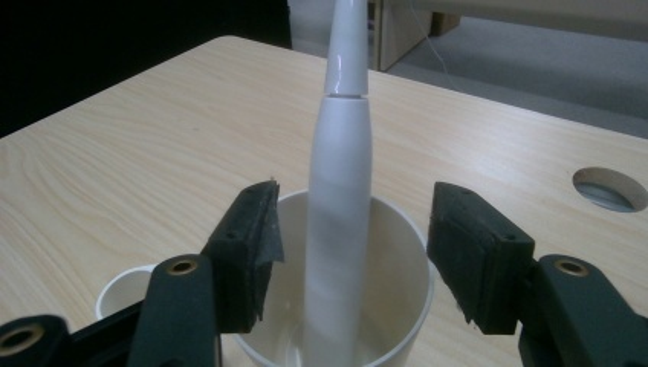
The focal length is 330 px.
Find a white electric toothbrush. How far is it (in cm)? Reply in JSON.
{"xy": [341, 156], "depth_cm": 11.4}
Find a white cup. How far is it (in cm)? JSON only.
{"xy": [399, 282], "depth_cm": 14.6}
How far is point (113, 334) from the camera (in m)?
0.063
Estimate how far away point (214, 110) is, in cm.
38.1
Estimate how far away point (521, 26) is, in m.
2.120
